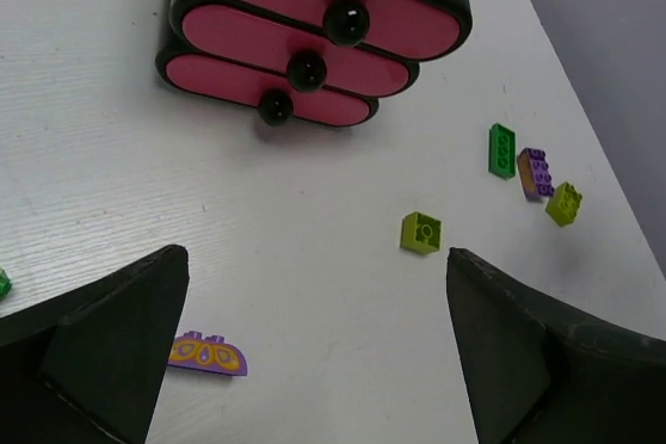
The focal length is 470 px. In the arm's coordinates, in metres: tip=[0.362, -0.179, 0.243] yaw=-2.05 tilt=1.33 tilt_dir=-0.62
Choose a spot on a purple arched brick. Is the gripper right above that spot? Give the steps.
Purple arched brick: pixel (207, 355)
Where the gripper would land: (170, 338)
Error right in the image ≈ 0.020 m
Error up in the image ≈ -0.012 m
Image right, in the arm's axes = (cos(yaw), sin(yaw)) = (cos(-2.05), sin(-2.05)) = (-0.461, -0.887)
Image up, in the arm's axes = (-sin(yaw), cos(yaw)) = (0.887, -0.461)
Move = error right × image right + error up × image up = 0.020 × (-0.461, -0.887) + (-0.012) × (0.887, -0.461) = (-0.020, -0.012) m
New position = tip + move = (0.362, -0.179) + (-0.020, -0.012) = (0.342, -0.191) m
Distance to move = √((-0.020)² + (-0.012)²) = 0.023 m
Lined up (within 0.02 m)? 0.023 ≥ 0.02, so no
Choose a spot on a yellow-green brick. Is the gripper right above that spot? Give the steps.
Yellow-green brick: pixel (423, 232)
Where the gripper would land: (170, 338)
Error right in the image ≈ 0.222 m
Error up in the image ≈ 0.115 m
Image right, in the arm's axes = (cos(yaw), sin(yaw)) = (cos(-2.05), sin(-2.05)) = (-0.461, -0.887)
Image up, in the arm's axes = (-sin(yaw), cos(yaw)) = (0.887, -0.461)
Move = error right × image right + error up × image up = 0.222 × (-0.461, -0.887) + 0.115 × (0.887, -0.461) = (0.000, -0.250) m
New position = tip + move = (0.362, -0.179) + (0.000, -0.250) = (0.362, -0.429) m
Distance to move = √(0.000² + (-0.250)²) = 0.250 m
Lined up (within 0.02 m)? 0.250 ≥ 0.02, so no
